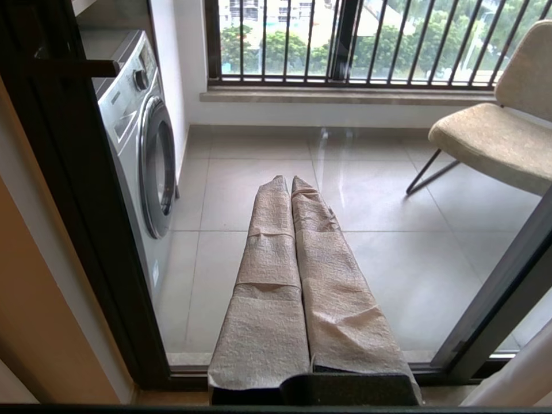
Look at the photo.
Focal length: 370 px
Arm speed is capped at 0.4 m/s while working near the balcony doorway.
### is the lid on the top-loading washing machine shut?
it's a front-loader, no top lid

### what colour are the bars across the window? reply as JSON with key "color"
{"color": "black"}

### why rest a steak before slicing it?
Resting lets the meat hold on to more of its juices when you cut it.

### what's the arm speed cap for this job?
0.4 m/s

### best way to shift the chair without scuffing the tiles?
lift it, don't drag it

### Which one is less deep in the scene, pixel [467, 151] or pixel [35, 97]?
Pixel [35, 97], I think.

